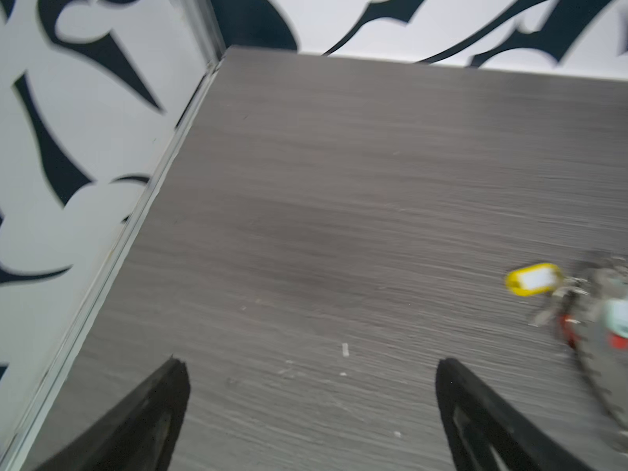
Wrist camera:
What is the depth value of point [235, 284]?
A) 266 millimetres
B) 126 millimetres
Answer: A
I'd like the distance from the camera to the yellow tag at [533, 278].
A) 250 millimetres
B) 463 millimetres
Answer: A
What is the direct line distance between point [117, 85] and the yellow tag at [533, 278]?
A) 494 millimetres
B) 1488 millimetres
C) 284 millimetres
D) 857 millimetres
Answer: A
